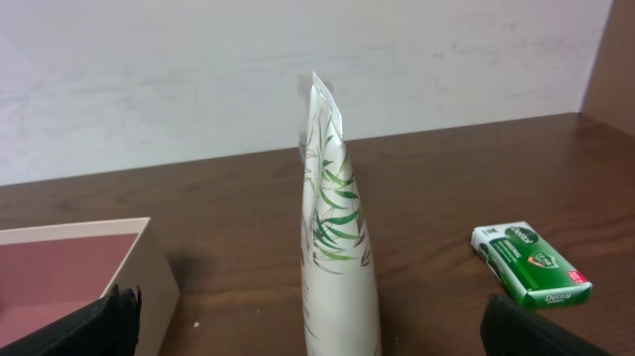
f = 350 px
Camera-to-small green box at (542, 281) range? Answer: 27.4 cm.
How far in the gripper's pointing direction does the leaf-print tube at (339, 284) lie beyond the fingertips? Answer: 6.9 cm.
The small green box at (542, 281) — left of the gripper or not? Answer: No.
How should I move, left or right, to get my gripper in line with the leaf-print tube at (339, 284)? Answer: Right.
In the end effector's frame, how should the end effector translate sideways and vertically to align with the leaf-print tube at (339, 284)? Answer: Right by 1.5 cm / down by 4.4 cm.
